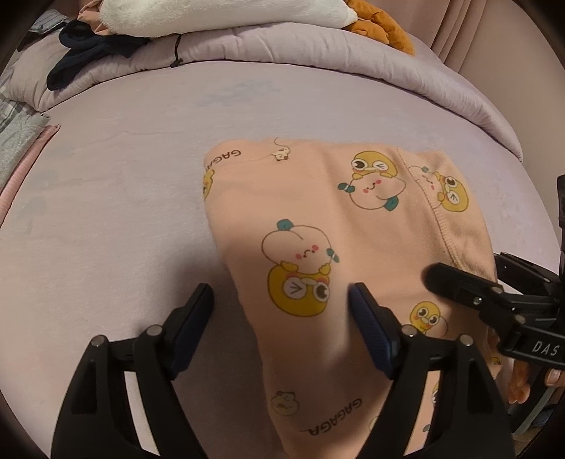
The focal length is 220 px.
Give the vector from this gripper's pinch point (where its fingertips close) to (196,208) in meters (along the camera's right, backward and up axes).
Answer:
(-0.058, -0.006, 0.050)

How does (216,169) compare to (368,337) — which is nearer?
(368,337)

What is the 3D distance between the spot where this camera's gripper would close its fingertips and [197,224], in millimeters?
68

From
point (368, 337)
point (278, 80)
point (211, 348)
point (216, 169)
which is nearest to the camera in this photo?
point (368, 337)

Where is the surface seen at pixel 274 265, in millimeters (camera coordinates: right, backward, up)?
(-4, -97, -15)

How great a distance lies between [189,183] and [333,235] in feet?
0.351

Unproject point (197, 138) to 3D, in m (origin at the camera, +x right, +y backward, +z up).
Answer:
(-0.077, -0.172, 0.084)

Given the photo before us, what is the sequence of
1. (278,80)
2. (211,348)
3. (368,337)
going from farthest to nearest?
1. (278,80)
2. (211,348)
3. (368,337)

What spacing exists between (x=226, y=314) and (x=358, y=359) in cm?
7.2

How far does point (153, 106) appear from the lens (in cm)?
19.5

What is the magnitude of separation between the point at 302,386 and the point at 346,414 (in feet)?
0.098

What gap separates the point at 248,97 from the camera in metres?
0.214

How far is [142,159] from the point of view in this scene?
0.507ft

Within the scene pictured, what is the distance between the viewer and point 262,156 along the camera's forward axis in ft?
0.419

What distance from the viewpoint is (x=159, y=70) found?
0.829 feet

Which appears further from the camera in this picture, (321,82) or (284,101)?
(321,82)

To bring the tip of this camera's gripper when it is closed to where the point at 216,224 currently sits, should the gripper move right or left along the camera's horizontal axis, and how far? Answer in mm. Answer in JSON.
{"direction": "left", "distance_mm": 34}

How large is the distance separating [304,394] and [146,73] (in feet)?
1.523

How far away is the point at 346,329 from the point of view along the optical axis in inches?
3.58

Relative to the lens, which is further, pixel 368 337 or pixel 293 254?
pixel 293 254

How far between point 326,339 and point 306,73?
349 mm

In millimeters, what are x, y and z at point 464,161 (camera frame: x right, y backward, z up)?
(272, -229, 106)

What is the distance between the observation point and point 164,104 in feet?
0.648

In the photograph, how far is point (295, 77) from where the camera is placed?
258 mm

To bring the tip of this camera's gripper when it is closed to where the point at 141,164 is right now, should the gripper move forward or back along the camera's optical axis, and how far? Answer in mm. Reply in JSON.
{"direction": "forward", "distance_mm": 21}

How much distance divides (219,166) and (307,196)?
0.056 meters

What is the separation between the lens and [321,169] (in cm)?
12.7
